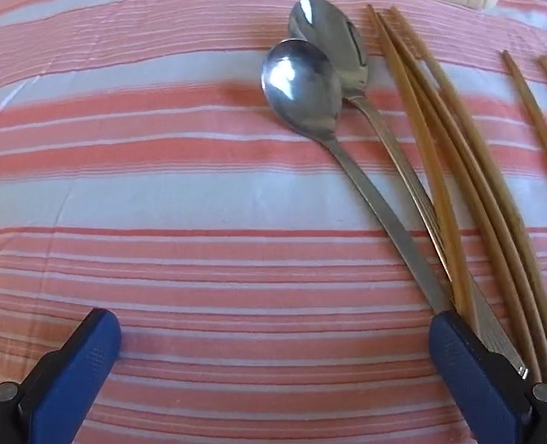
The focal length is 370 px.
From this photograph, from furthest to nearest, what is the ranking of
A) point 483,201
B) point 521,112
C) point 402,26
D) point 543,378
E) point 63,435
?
point 402,26 → point 521,112 → point 483,201 → point 543,378 → point 63,435

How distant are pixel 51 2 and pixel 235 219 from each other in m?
0.277

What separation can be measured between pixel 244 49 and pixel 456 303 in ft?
0.528

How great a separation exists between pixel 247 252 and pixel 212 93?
0.084m

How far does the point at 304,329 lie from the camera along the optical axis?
0.373 ft

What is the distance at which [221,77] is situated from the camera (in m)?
0.173

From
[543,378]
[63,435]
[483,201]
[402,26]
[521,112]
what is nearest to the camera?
[63,435]

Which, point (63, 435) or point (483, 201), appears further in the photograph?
point (483, 201)

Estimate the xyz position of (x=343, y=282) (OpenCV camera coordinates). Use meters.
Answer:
(0.023, 0.020, 0.122)

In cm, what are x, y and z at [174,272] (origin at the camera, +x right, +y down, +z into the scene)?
(-3.4, 1.7, 12.3)

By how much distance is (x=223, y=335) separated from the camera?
0.369ft

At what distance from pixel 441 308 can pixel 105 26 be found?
0.249m

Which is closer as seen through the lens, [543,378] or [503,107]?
[543,378]

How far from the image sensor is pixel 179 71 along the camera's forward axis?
0.176 metres

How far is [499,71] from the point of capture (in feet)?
0.600

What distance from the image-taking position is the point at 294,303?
11.8 centimetres

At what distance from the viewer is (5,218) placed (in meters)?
0.133

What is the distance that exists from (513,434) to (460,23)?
0.250 m

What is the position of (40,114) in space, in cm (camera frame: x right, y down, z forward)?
(-12.5, -5.6, 16.4)

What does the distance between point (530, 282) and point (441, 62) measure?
0.433ft

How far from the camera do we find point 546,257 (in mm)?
123

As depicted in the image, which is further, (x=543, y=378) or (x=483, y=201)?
(x=483, y=201)

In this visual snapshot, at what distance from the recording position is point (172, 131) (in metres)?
0.155
